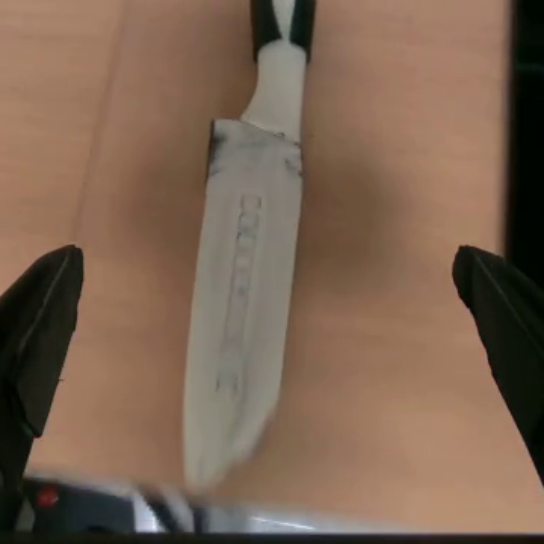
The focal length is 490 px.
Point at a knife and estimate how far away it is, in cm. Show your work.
Location: (244, 283)
Edges: (199, 239), (295, 250)
Size in pixels = sqrt((295 - 199)**2 + (250 - 239)**2) = 97 px
Real size ~ 4.2 cm
Depth = focal length * real size / size in pixels = 490 * 4.2 / 97 = 21.2 cm
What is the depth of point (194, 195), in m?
0.227
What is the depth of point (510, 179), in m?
0.222
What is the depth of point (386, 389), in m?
0.206
